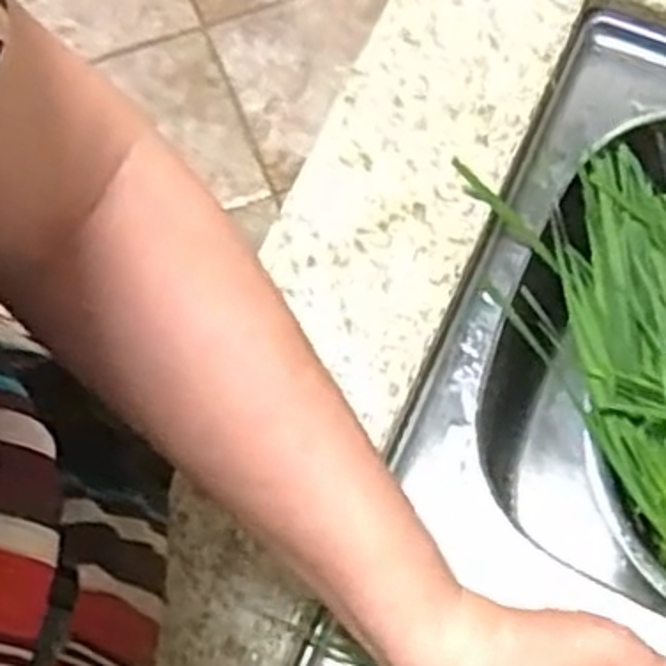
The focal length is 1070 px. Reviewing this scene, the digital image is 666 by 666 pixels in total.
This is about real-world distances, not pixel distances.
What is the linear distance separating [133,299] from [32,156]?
0.052m

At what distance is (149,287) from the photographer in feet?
1.184

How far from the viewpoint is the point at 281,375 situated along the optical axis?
0.382 m

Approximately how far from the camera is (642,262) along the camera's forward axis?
2.029 ft

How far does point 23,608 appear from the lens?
1.025ft

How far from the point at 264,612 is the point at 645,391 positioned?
0.250 m

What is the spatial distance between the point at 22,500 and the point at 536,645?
18.5 cm

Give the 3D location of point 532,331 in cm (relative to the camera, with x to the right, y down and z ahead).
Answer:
(11.1, -0.1, 58.7)

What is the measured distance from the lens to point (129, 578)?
1.375 ft

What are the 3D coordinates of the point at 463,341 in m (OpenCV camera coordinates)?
(0.072, 0.005, 0.582)

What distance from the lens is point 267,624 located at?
502mm

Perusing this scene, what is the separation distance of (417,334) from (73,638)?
0.245 m

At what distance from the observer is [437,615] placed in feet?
1.255

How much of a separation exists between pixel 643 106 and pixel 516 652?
14.62 inches

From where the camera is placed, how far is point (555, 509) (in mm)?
710

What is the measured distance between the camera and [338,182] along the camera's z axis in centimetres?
59.1

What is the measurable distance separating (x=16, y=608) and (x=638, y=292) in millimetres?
416

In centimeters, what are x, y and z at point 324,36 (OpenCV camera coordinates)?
(-0.6, -43.6, 166.8)
